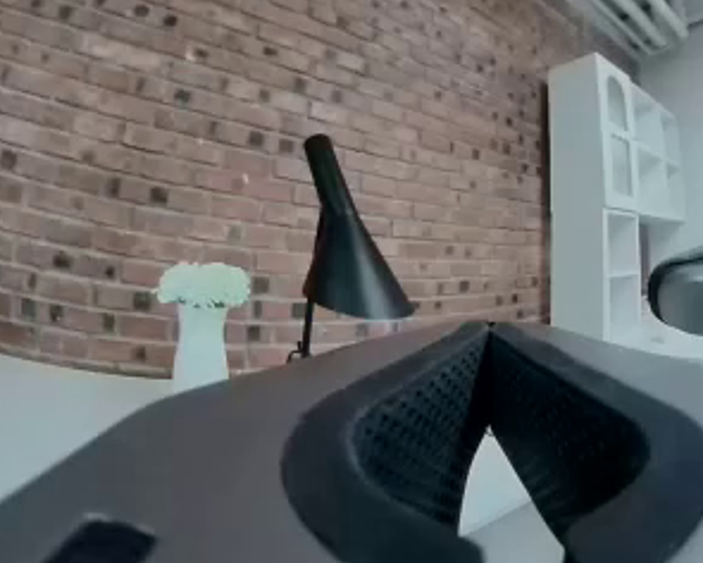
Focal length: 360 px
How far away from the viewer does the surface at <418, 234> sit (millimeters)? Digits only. 1130
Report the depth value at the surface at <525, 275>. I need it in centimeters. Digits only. 135.7
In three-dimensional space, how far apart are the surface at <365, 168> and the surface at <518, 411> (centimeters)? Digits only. 100.0
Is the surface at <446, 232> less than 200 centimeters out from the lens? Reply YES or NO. YES.
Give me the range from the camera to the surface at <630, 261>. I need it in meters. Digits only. 1.189
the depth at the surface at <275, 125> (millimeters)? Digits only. 912
